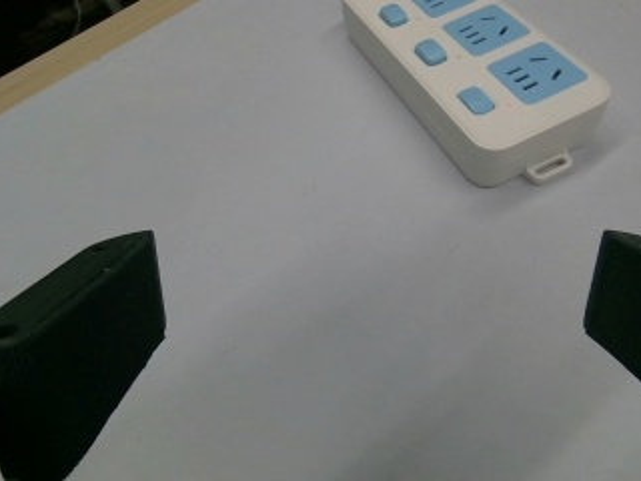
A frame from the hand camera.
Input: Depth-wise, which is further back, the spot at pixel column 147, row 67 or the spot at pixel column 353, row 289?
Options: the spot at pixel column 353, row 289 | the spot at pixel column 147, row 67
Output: the spot at pixel column 147, row 67
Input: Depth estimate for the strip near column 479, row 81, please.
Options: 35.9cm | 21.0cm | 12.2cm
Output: 21.0cm
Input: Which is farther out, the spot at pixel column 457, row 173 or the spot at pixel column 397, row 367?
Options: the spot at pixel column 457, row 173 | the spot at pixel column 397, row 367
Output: the spot at pixel column 457, row 173
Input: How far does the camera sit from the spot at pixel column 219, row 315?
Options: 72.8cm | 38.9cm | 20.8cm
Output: 20.8cm
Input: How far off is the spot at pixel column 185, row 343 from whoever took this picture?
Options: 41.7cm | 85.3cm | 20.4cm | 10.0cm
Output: 20.4cm
